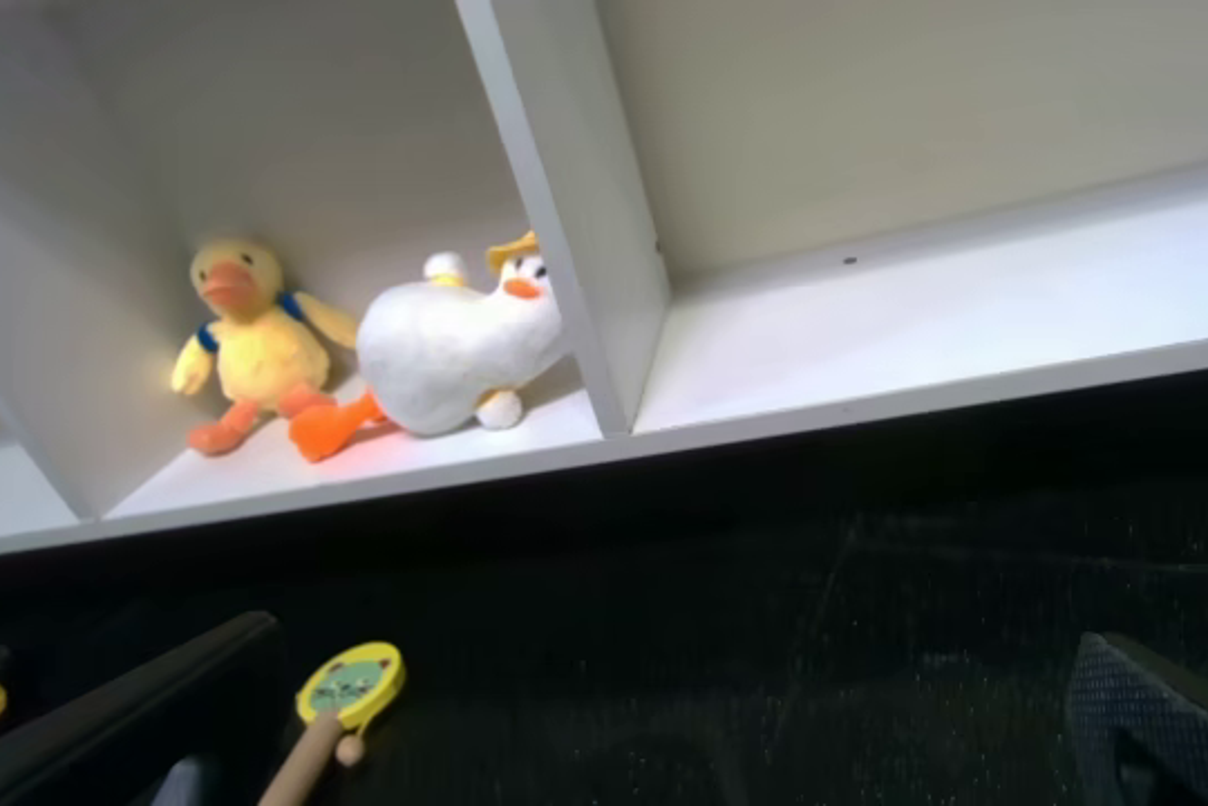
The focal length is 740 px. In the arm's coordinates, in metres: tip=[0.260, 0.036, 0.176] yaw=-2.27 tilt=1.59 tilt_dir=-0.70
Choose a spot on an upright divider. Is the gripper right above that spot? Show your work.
Upright divider: at (576, 213)
Going straight down, the gripper lands: below the image
Offset right in the image ≈ -0.028 m
Offset up in the image ≈ 0.231 m
Image right, in the arm's axes = (cos(yaw), sin(yaw)) = (cos(-2.27), sin(-2.27)) = (-0.644, -0.765)
Image up, in the arm's axes = (-sin(yaw), cos(yaw)) = (0.765, -0.644)
Move = offset right × image right + offset up × image up = -0.028 × (-0.644, -0.765) + 0.231 × (0.765, -0.644) = (0.195, -0.127) m
New position = tip + move = (0.260, 0.036) + (0.195, -0.127) = (0.455, -0.091) m
Length of the move = √(0.195² + (-0.127)²) = 0.233 m
Lined up (within 0.02 m)? 0.233 ≥ 0.02, so no
